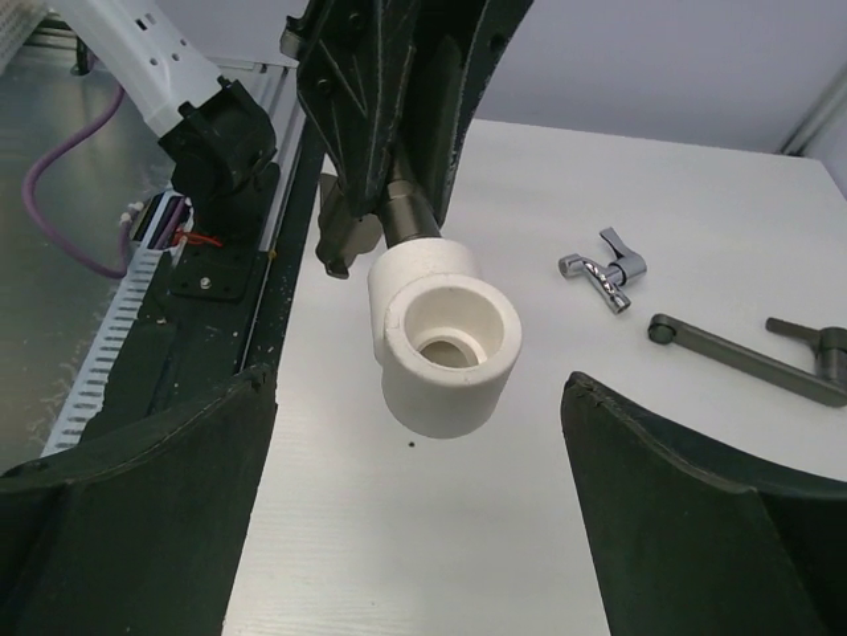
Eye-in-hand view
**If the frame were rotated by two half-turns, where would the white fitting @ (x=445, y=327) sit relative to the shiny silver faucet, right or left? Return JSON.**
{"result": "left"}

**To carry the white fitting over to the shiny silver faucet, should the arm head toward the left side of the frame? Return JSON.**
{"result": "no"}

